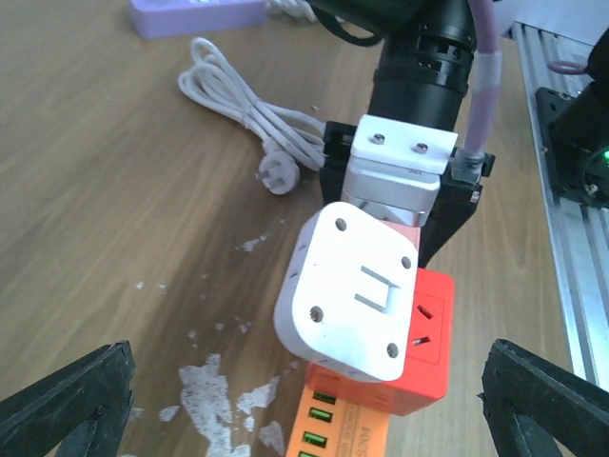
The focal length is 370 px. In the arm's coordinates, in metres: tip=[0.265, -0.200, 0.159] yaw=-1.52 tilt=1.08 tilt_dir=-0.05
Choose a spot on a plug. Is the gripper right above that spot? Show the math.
Plug: at (343, 307)
Where the gripper would land: (260, 441)
Error right in the picture ~ 0.020 m
Error up in the picture ~ 0.030 m
Picture right, in the arm's axes = (cos(yaw), sin(yaw)) = (cos(-1.52), sin(-1.52)) = (0.051, -0.999)
Picture up, in the arm's axes = (-sin(yaw), cos(yaw)) = (0.999, 0.051)
Move = error right * picture right + error up * picture up = 0.020 * (0.051, -0.999) + 0.030 * (0.999, 0.051) = (0.031, -0.018) m
Target = tip + move = (0.265, -0.200) + (0.031, -0.018) = (0.296, -0.218) m
Length of the move = sqrt(0.031**2 + (-0.018)**2) = 0.036 m
Lined up (within 0.02 m)? 0.036 >= 0.02, so no
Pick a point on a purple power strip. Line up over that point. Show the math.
Purple power strip: at (155, 18)
Where the gripper would land: (260, 441)
Error right in the picture ~ -0.140 m
Error up in the picture ~ 0.399 m
Picture right, in the arm's axes = (cos(yaw), sin(yaw)) = (cos(-1.52), sin(-1.52)) = (0.051, -0.999)
Picture up, in the arm's axes = (-sin(yaw), cos(yaw)) = (0.999, 0.051)
Move = error right * picture right + error up * picture up = -0.140 * (0.051, -0.999) + 0.399 * (0.999, 0.051) = (0.391, 0.160) m
Target = tip + move = (0.265, -0.200) + (0.391, 0.160) = (0.656, -0.040) m
Length of the move = sqrt(0.391**2 + 0.160**2) = 0.422 m
Lined up to begin with (within 0.02 m)? 0.422 >= 0.02, so no
